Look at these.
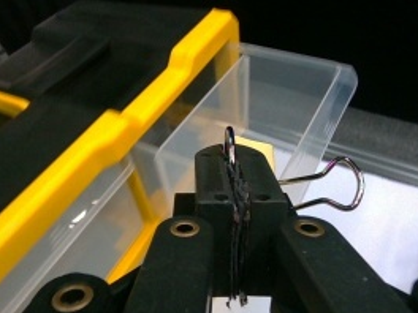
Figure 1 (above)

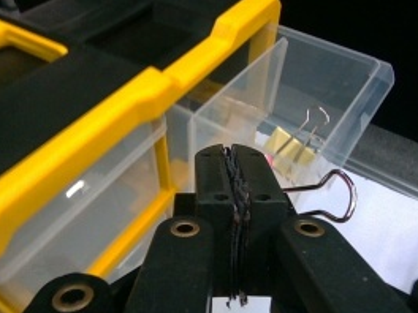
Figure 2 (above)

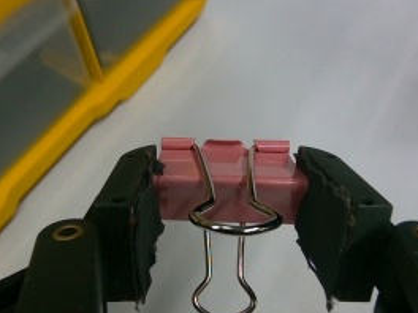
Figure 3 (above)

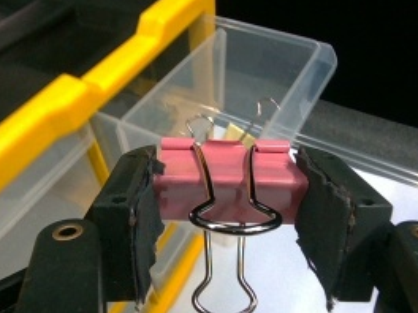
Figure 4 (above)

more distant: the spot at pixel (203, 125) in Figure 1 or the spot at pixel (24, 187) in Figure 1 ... the spot at pixel (203, 125) in Figure 1
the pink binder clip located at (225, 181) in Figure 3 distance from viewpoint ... 89 mm
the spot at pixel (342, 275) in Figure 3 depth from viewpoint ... 76 mm
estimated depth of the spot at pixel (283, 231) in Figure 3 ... 221 mm
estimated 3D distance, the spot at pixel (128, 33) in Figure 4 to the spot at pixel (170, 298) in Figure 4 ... 287 mm
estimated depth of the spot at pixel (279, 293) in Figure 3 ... 201 mm
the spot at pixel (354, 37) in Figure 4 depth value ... 1132 mm
